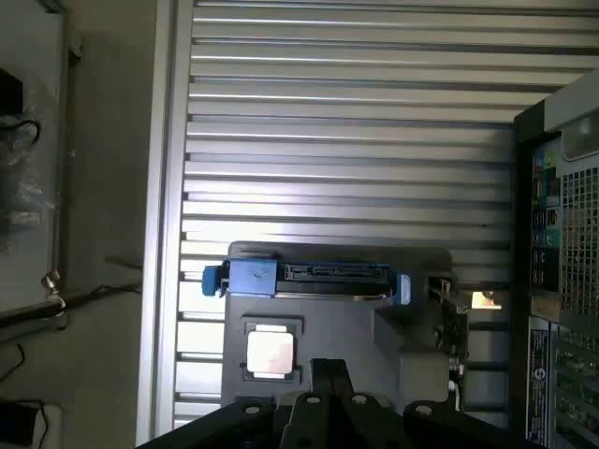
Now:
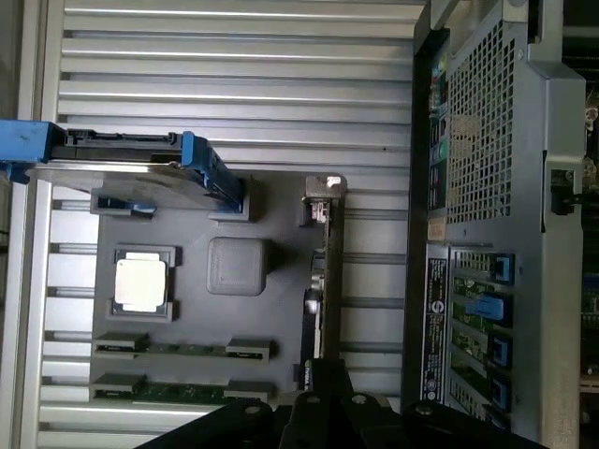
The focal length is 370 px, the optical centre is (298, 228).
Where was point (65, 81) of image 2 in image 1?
[188, 162]
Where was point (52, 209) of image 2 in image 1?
[179, 280]
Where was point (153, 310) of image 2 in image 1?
[282, 376]
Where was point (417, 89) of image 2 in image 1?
[519, 176]
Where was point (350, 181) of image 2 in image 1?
[454, 256]
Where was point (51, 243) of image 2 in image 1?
[178, 312]
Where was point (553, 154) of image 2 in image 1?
out of view
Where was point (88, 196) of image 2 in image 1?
hidden
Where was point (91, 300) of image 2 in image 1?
[218, 365]
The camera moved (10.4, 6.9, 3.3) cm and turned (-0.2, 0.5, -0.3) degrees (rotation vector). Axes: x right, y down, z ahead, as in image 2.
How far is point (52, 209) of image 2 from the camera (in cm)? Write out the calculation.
In image 1: (179, 280)
Lens distortion: small
Without the rotation = (179, 280) rotated by (0.2, -0.5, 0.3) degrees = (175, 278)
Shift in x = 175 - 52 = 123 px
Pixels from centre = 175 - 298 = -123 px
Depth = (focal length × move right - pixels from centre × move ahead) / shift = (370 × 10.4 - (-123) × 3.3) / 123 = (3848 - (-405.9)) / 123 = 4253.9 / 123 = 34.6 cm
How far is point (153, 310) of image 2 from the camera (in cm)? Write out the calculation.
In image 1: (282, 376)
Lens distortion: small
Without the rotation = (282, 376) rotated by (0.2, -0.5, 0.3) degrees = (278, 374)
Shift in x = 278 - 153 = 125 px
Pixels from centre = 278 - 298 = -20 px
Depth = (focal length × move right - pixels from centre × move ahead) / shift = (370 × 10.4 - (-20) × 3.3) / 125 = (3848 - (-66)) / 125 = 3914 / 125 = 31.3 cm
